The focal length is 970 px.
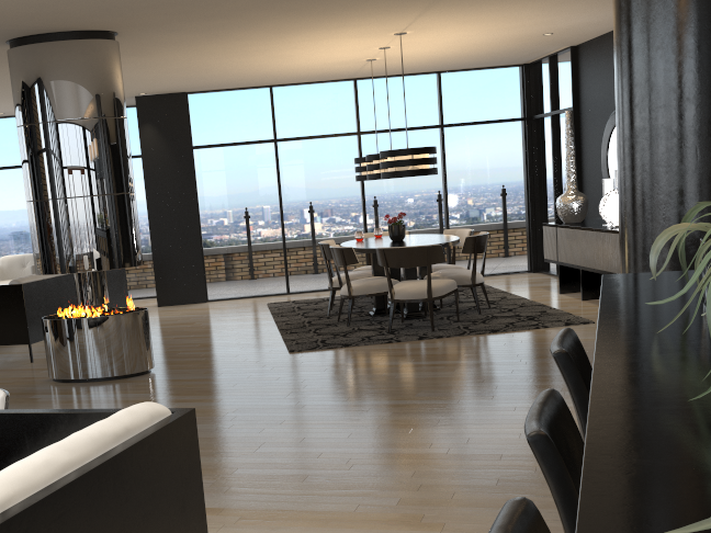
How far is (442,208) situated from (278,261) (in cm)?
231

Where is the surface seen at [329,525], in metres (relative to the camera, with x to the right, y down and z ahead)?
(-0.11, 1.09, 4.02)

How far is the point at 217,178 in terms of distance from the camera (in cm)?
1279

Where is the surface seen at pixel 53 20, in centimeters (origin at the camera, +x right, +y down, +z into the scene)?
(-216, -176, 695)

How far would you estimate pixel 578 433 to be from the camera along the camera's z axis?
6.69 ft

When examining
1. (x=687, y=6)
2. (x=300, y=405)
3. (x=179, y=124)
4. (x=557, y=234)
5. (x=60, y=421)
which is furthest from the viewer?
(x=179, y=124)

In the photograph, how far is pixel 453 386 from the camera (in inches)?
259

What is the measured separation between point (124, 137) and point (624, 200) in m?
4.72

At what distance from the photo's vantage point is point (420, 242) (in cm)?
966

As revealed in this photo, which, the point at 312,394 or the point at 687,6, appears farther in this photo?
the point at 312,394

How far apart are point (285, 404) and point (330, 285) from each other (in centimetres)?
413

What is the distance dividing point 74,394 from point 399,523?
157 inches

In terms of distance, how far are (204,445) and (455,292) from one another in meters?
4.28

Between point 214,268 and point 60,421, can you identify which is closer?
point 60,421

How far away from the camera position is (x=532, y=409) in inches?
75.9

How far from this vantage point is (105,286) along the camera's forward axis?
7.85 meters

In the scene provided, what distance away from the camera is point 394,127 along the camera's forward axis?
13029 millimetres

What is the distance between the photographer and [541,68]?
1278 cm

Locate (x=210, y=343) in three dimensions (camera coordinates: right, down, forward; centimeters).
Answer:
(-140, 74, 923)

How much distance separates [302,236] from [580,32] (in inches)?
174

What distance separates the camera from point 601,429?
1.31 meters

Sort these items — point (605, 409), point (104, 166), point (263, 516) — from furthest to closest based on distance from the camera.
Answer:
point (104, 166), point (263, 516), point (605, 409)

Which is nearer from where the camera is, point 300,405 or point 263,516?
point 263,516
